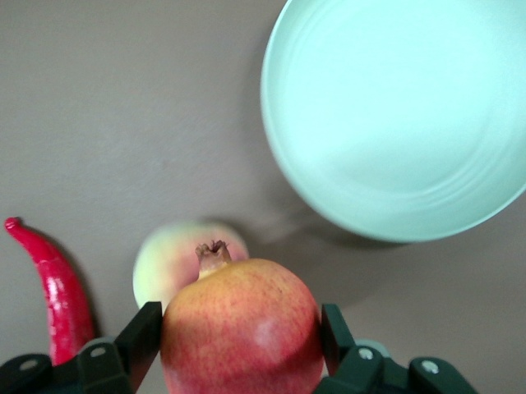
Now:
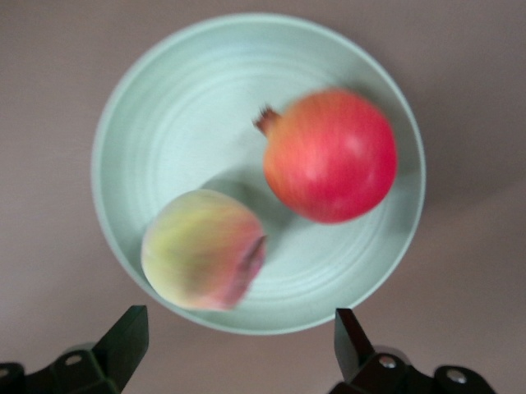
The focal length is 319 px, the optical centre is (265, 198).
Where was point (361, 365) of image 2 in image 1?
on the gripper
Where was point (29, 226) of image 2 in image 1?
[171, 94]
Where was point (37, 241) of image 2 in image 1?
[172, 112]
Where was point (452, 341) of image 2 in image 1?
out of view
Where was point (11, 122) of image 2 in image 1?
out of view
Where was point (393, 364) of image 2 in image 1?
on the gripper
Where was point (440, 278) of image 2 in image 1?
out of view
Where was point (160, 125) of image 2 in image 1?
[337, 20]
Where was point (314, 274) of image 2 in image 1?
[442, 193]
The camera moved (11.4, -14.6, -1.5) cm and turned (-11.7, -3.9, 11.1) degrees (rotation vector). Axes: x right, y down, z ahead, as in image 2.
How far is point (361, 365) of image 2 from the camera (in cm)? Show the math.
In image 1: it moves with the camera, so can't triangulate
Depth by eye ≈ 11.0 cm
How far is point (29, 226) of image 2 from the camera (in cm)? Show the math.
In image 1: (171, 94)
Lens distortion: small
With the camera's turn undone = (171, 94) rotated by (11.7, 3.9, -11.1) degrees = (161, 39)
Disparity in y = 39 − 226 = -187 px
Pixels from centre = 39 − 198 = -159 px
Depth = (focal length × move down − pixels from centre × move ahead) ÷ disparity = (319 × (-14.6) − (-159) × (-1.5)) ÷ (-187) = (-4657.4 − 238.5) ÷ (-187) = -4895.9 ÷ (-187) = 26.2 cm
